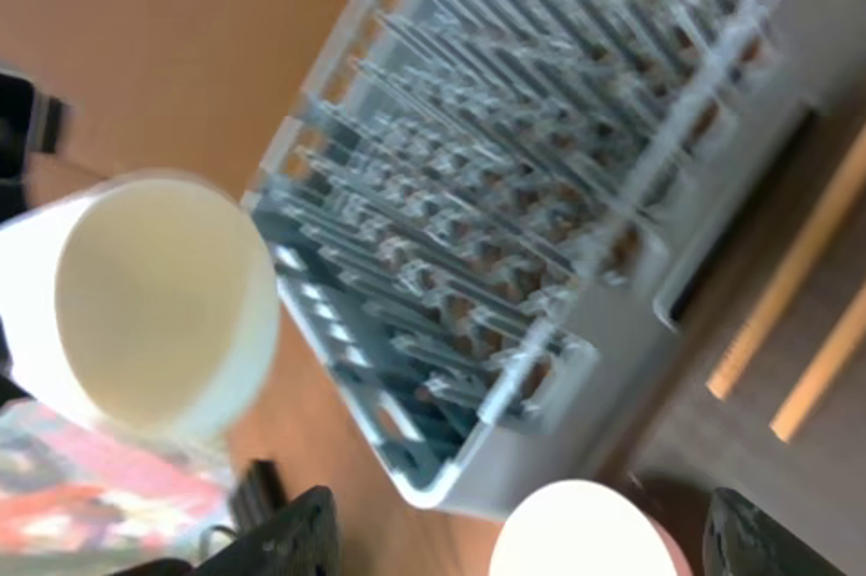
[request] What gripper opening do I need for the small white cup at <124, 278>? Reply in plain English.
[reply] To grasp the small white cup at <124, 278>, the gripper must open about 7.8 cm.
